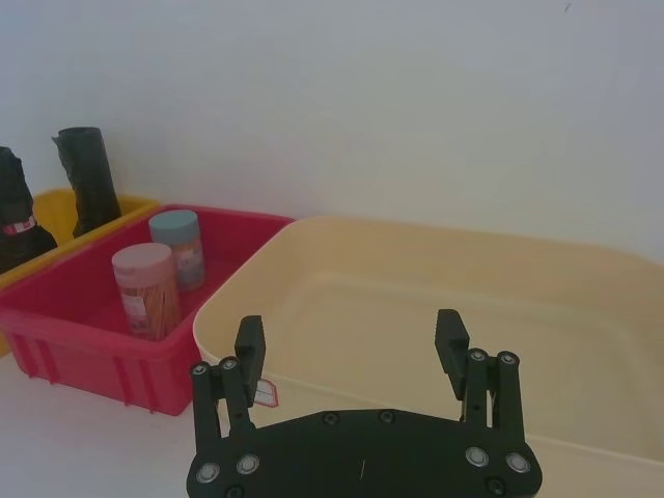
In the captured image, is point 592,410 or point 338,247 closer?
point 592,410

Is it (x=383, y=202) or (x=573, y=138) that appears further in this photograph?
(x=383, y=202)

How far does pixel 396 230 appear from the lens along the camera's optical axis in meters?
0.434

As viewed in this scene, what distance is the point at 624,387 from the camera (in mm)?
326

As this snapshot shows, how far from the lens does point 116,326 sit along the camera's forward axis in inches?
15.58

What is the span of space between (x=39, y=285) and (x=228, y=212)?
0.657 ft

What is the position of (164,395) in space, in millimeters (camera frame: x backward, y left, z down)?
(-292, 122, 106)

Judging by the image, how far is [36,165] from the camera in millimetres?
560

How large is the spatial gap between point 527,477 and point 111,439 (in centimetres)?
29.2

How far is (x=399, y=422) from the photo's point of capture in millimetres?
113

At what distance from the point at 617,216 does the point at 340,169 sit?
269 mm

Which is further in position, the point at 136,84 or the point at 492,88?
the point at 136,84

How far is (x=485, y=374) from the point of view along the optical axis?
0.473 ft

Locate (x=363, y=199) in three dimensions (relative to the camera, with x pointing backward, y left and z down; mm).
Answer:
(-444, -32, -54)

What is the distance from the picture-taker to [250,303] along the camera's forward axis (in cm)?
35.5

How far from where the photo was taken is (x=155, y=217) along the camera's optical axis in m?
0.432

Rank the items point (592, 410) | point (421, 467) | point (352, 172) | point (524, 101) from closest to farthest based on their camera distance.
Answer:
point (421, 467)
point (592, 410)
point (524, 101)
point (352, 172)

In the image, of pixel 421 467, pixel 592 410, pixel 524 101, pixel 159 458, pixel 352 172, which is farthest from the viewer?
pixel 352 172

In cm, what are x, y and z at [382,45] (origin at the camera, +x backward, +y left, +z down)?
(-36.9, -4.4, -18.6)

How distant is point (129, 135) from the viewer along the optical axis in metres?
0.497

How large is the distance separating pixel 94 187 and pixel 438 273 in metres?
0.395

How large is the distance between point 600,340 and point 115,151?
58.1 centimetres

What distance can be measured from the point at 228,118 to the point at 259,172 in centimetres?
6.7
